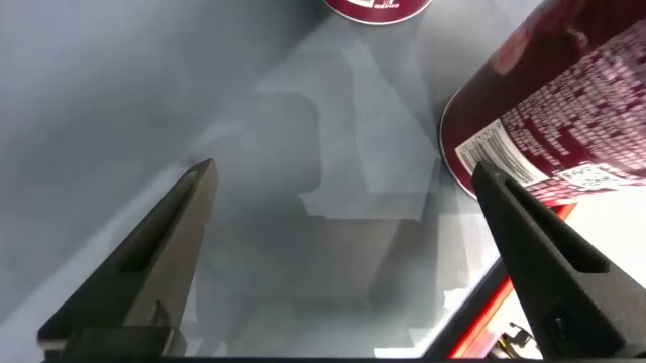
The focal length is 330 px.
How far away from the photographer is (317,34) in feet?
0.537

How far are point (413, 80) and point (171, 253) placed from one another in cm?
13.0

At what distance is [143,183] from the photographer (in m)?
0.148

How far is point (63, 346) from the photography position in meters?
0.063

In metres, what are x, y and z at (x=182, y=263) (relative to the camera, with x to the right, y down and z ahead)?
(-0.040, 0.021, 0.093)

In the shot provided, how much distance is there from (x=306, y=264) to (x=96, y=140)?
112 millimetres

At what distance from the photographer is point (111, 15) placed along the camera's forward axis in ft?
0.543

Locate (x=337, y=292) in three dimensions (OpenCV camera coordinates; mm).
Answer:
(6, 44, 137)

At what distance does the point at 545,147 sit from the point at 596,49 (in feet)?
0.101

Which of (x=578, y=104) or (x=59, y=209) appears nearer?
(x=578, y=104)

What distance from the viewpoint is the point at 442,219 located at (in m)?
0.144

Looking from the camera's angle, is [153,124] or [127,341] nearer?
[127,341]

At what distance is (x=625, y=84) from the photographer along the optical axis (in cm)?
6.9

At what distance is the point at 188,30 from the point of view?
164mm

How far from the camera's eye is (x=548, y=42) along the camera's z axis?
0.083 metres

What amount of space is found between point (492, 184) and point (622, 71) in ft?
0.162

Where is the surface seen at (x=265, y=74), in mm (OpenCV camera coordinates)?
(-27, -55, 159)

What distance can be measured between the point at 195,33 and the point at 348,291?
144 mm

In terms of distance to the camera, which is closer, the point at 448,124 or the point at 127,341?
the point at 127,341

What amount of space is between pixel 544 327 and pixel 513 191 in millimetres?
42

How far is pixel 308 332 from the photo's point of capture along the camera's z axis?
134mm
